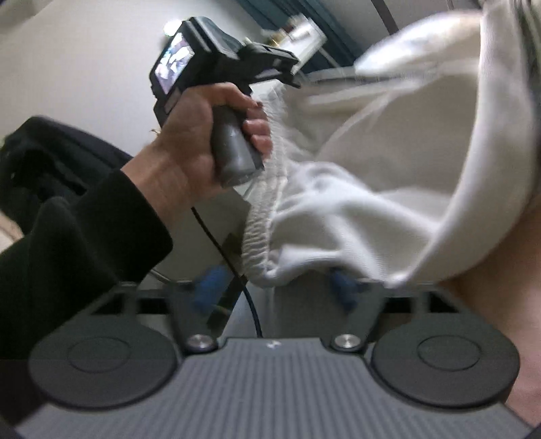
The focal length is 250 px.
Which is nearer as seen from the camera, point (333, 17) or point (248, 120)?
point (248, 120)

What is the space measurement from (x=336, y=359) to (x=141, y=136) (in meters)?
1.355

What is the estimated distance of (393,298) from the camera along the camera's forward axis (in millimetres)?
78

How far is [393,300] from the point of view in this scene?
7.7cm

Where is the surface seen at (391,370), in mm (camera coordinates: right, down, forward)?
(26, 35, 43)

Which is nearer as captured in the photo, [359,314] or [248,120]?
[359,314]

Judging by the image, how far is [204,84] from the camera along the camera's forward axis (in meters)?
0.227

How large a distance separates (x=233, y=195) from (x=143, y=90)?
792 mm

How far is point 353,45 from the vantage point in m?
1.393

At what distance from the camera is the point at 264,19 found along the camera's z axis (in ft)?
4.715

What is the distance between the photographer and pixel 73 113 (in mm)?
897

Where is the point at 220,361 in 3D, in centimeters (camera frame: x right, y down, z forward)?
(-1.3, 3.4, 5.0)

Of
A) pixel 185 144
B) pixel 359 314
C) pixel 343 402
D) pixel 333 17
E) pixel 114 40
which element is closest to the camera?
pixel 343 402

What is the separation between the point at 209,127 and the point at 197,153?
0.028 meters

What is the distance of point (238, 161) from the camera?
0.219 m

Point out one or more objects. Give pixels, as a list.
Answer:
- pink bedding [500, 304]
- cream sweatpants [389, 176]

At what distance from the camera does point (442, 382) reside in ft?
0.118

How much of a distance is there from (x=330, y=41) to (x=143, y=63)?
3.909ft
